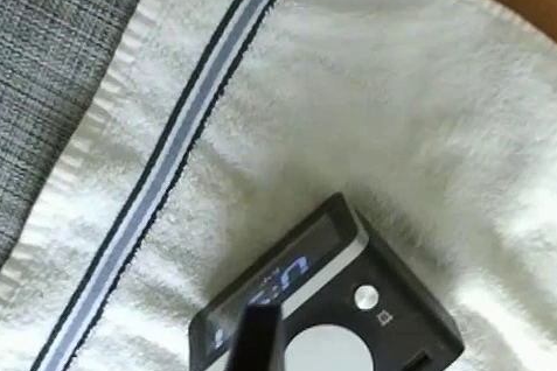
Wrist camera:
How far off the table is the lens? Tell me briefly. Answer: It's 413 mm up.
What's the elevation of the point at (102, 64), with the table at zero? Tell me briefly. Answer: Its height is 0 mm.
